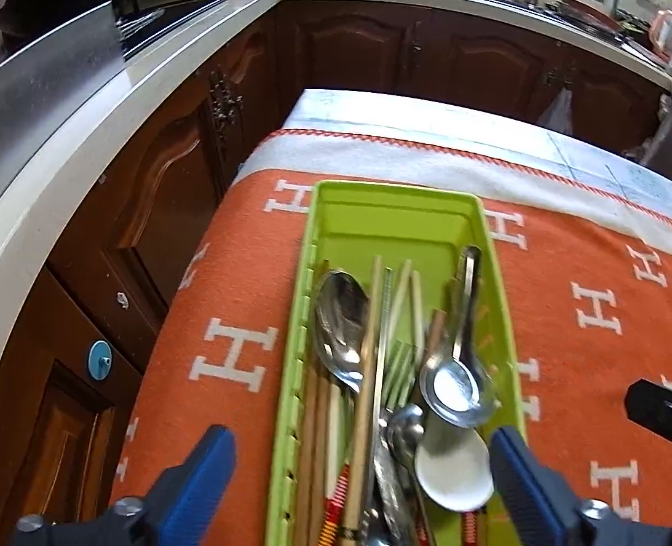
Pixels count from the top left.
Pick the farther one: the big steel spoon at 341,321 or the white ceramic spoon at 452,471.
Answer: big steel spoon
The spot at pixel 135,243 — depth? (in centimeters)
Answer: 36.9
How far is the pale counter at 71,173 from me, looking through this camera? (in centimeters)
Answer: 22.3
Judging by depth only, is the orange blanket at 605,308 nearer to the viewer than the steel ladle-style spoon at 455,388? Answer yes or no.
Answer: no
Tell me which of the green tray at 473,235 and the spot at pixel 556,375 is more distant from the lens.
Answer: green tray at 473,235
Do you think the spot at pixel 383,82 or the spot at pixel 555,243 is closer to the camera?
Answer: spot at pixel 555,243
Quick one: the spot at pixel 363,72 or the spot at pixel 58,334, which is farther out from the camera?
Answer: spot at pixel 363,72
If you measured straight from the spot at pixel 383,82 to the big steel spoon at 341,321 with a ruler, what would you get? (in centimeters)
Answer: 87.1
